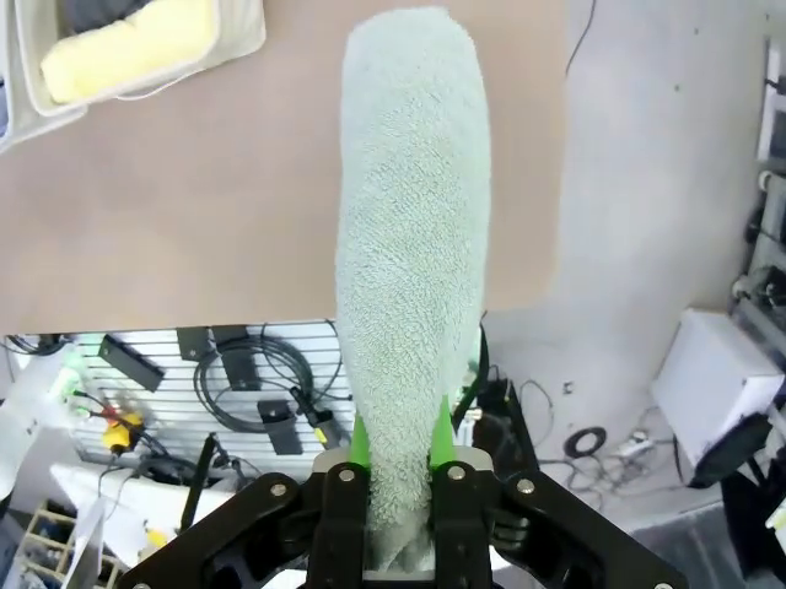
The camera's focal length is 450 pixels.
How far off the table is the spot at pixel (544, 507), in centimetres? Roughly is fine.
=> 43 centimeters
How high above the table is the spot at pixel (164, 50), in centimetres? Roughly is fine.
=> 11 centimeters
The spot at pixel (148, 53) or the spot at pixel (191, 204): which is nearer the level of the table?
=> The spot at pixel (191, 204)
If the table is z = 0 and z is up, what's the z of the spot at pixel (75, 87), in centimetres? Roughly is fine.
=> 10 centimeters
